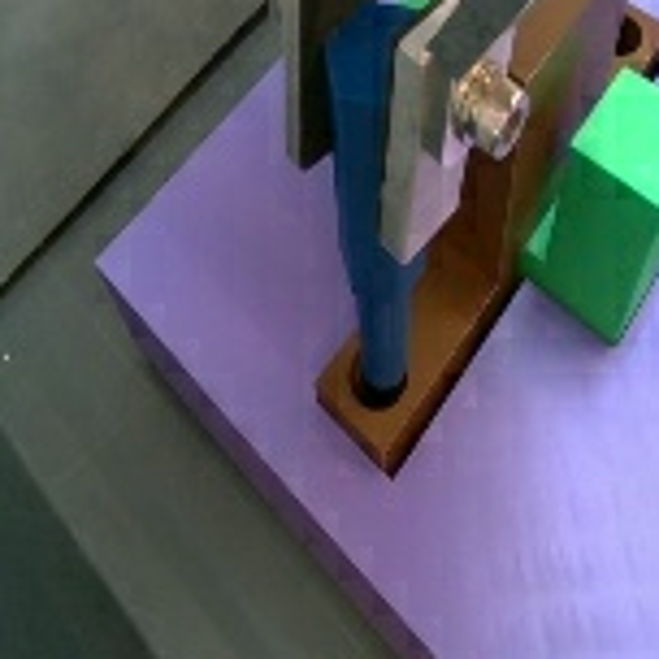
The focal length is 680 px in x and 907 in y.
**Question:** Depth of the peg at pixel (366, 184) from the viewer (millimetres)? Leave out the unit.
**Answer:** 145

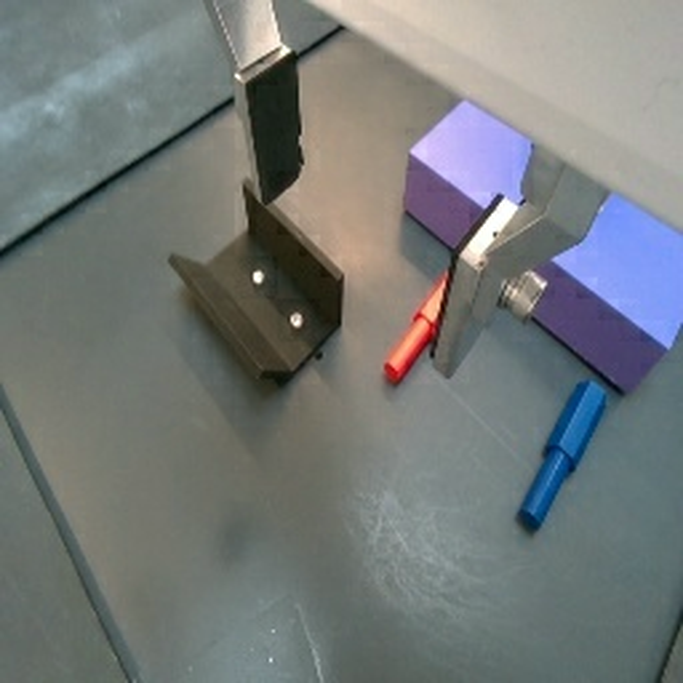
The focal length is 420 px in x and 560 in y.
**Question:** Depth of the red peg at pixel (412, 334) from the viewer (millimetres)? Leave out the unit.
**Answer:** 334

